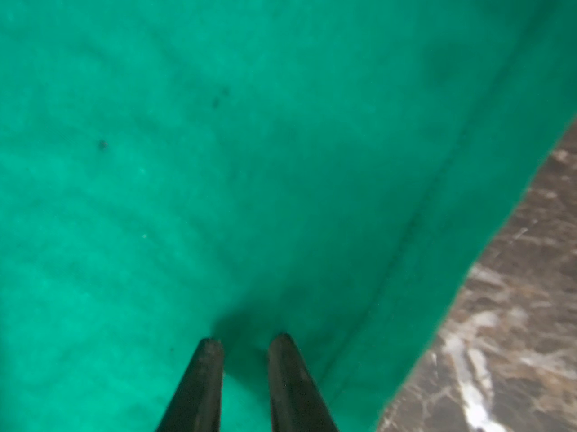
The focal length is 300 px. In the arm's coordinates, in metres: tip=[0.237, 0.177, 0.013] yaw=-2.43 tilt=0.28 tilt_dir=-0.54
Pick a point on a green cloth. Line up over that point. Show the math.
Green cloth: at (328, 79)
Where the gripper would land: (246, 352)
Error right in the picture ≈ 0.021 m
Error up in the picture ≈ 0.077 m
Picture right, in the arm's axes = (cos(yaw), sin(yaw)) = (cos(-2.43), sin(-2.43)) = (-0.757, -0.653)
Picture up, in the arm's axes = (-sin(yaw), cos(yaw)) = (0.653, -0.757)
Move = error right × picture right + error up × picture up = 0.021 × (-0.757, -0.653) + 0.077 × (0.653, -0.757) = (0.034, -0.072) m
Goal = tip + move = (0.237, 0.177) + (0.034, -0.072) = (0.271, 0.105) m
Length of the move = √(0.034² + (-0.072)²) = 0.080 m
Lined up before moving (within 0.02 m)? 0.080 ≥ 0.02, so no
